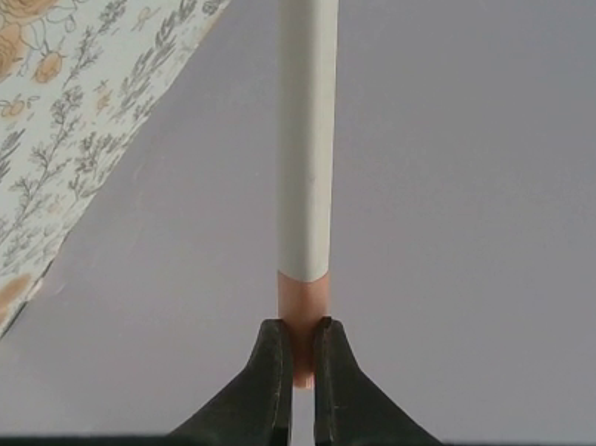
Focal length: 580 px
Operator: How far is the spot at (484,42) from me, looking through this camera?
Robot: About 413 mm
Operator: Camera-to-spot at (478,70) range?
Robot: About 417 mm
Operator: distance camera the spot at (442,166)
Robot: About 435 mm
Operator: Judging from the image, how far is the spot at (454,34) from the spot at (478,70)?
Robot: About 30 mm
